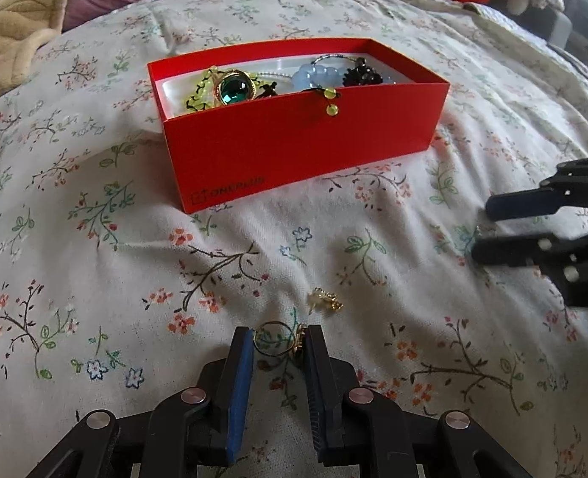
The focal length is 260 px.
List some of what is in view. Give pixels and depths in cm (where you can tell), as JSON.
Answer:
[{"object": "red box", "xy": [303, 143], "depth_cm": 16.0}, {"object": "green-stone brooch", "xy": [234, 89], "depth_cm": 14.5}, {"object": "small gold charm", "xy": [326, 299], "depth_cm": 13.6}, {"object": "gold ring", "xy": [277, 338]}]

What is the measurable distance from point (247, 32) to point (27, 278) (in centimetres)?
36.1

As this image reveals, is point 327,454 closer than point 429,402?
Yes

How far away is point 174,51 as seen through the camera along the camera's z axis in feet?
0.966

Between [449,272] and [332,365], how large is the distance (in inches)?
3.50

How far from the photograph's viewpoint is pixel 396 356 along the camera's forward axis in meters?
0.120

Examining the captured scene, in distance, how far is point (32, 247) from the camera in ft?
0.453

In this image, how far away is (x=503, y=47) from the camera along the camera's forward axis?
395 millimetres

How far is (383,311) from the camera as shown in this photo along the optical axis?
0.435 ft

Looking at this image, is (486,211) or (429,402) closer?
(429,402)

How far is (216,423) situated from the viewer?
6.8 cm

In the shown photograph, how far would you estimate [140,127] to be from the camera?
20.3 centimetres

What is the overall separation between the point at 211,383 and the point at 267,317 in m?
0.045

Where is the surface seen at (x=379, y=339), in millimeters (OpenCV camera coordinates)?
(37, 43, 125)

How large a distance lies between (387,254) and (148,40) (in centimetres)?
36.7

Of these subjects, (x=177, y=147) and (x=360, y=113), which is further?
(x=360, y=113)

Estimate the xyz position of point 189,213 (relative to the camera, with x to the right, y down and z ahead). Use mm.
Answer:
(-56, -14, 160)

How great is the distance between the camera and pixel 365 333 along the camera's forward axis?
0.416ft
